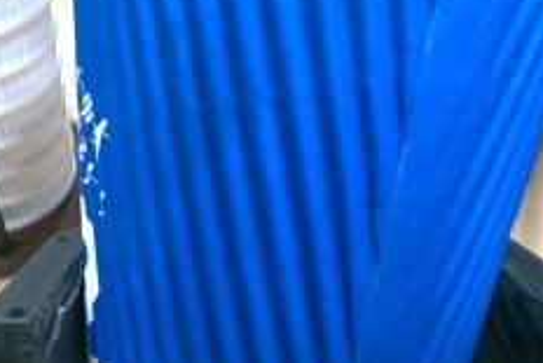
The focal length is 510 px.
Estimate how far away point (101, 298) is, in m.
0.066
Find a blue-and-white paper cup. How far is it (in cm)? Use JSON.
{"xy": [317, 83], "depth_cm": 4.6}
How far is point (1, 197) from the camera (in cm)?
20.7
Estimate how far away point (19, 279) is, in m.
0.077
